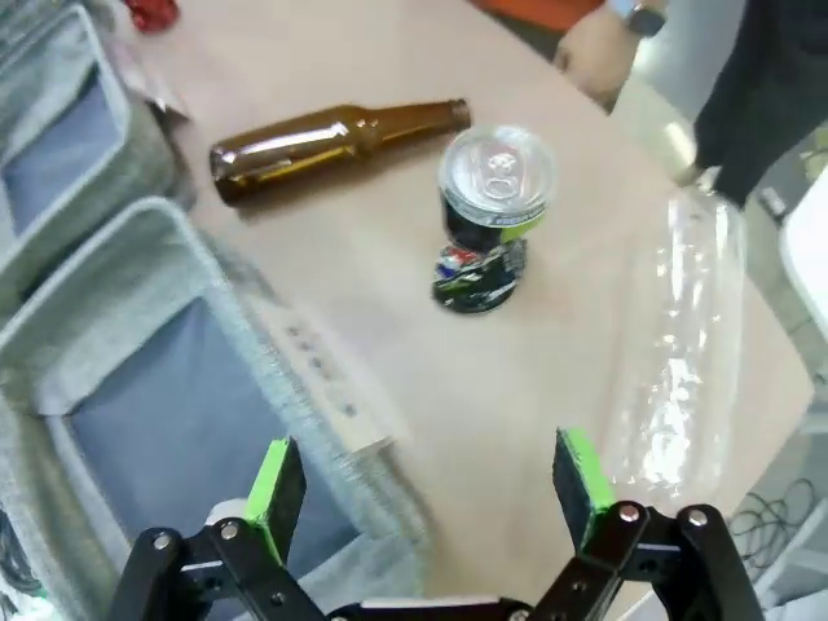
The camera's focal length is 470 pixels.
Input: Identify the one closer to the camera: the can @ <496, 168> or the brown bottle @ <305, 145>.
Output: The can.
Input: will need to grip the can @ <496, 168>, how wide is it
A rough figure will do.
Output: Approx. 2 in.
